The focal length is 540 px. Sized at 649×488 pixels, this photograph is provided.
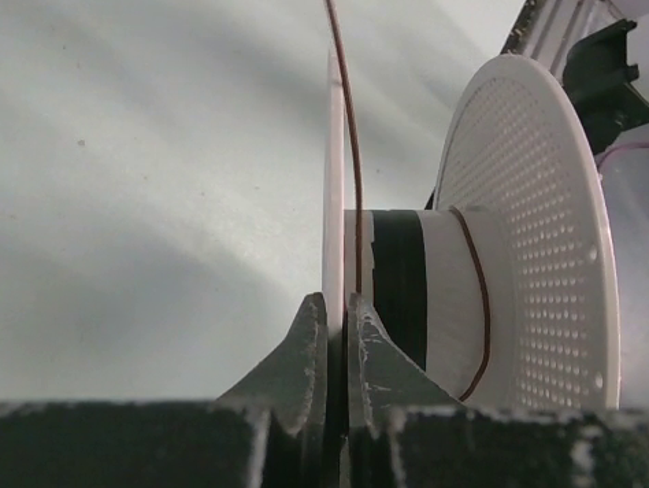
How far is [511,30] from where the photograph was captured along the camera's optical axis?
607 millimetres

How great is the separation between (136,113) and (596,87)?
36.4 centimetres

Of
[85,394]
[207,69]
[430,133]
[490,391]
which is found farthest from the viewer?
[430,133]

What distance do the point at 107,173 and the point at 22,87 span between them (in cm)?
7.7

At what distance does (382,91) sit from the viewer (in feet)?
1.628

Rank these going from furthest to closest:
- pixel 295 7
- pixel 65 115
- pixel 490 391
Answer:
pixel 295 7 → pixel 65 115 → pixel 490 391

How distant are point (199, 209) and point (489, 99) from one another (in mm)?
246

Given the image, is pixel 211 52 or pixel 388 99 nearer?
pixel 211 52

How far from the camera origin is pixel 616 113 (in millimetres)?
431

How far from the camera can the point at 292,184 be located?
0.434 meters

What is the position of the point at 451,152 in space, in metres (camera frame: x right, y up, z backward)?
(0.061, 0.044, -0.254)

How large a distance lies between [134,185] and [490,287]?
273 mm

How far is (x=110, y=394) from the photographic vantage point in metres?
0.343

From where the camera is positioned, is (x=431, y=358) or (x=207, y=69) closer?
(x=431, y=358)

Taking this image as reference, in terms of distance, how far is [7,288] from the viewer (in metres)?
0.331

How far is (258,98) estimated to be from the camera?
436 millimetres

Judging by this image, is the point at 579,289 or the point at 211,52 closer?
the point at 579,289

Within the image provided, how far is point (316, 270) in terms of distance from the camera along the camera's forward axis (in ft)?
1.400

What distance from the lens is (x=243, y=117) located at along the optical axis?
427 mm

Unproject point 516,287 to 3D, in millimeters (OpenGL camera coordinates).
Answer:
(66, -15, -182)

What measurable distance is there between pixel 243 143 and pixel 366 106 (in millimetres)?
127

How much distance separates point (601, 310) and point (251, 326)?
0.951 ft

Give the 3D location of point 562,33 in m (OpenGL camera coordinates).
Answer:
(0.294, 0.261, -0.644)
